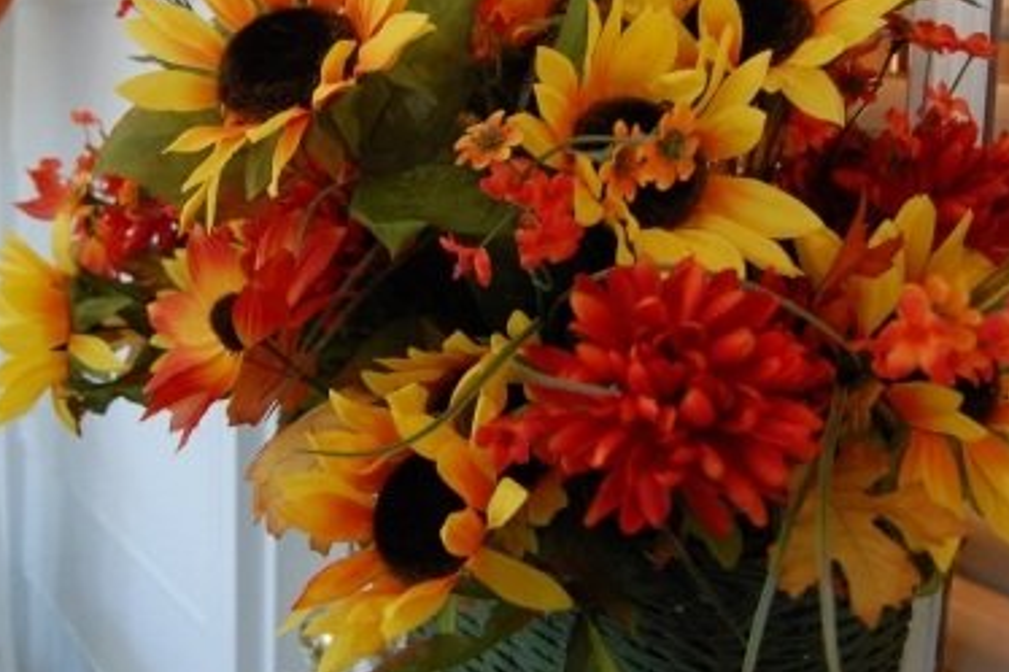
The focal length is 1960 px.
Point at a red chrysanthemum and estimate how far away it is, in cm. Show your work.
Pixel: (673, 400)
Edges: (489, 425), (824, 395)
Size in the image = √((824 − 489)² + (425 − 395)²) = 336 px
True size ≈ 13.6 cm
Depth = focal length × true size / size in the image = 1960 × 13.6 / 336 = 79.3 cm
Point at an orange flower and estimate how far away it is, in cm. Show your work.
Pixel: (238, 319)
Edges: (171, 427), (303, 225)
Size in the image = √((303 − 171)² + (427 − 225)²) = 241 px
True size ≈ 11.3 cm
Depth = focal length × true size / size in the image = 1960 × 11.3 / 241 = 91.9 cm
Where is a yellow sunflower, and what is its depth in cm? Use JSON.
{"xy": [273, 28], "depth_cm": 89.4}
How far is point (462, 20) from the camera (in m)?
0.892
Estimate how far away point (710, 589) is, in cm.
86.2
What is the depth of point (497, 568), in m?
0.834
